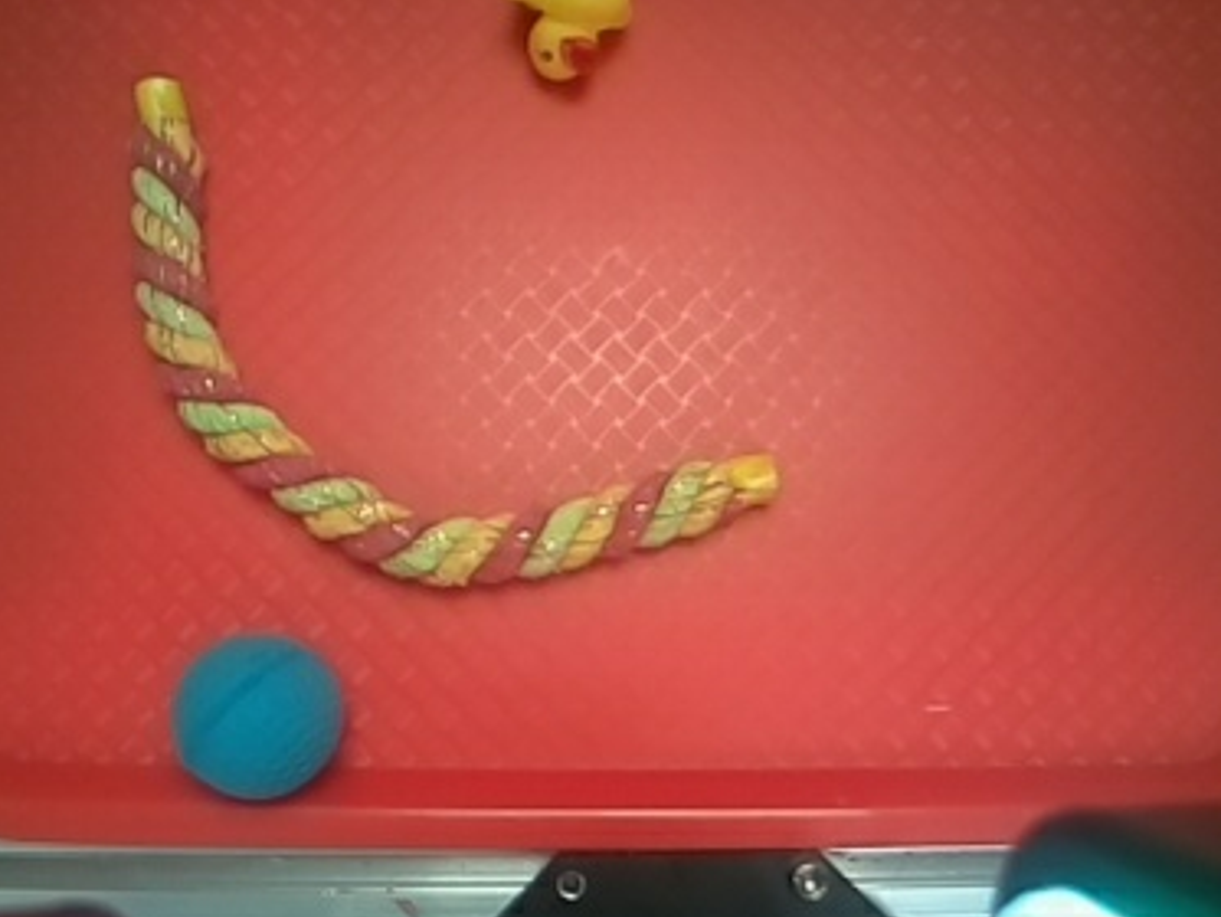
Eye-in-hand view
Moving the blue ball which way, left or right, would make it more off-centre in the picture?
left
If you stood behind the camera looking the way it points, which hand would be on the side of the blue ball: right or left?
left
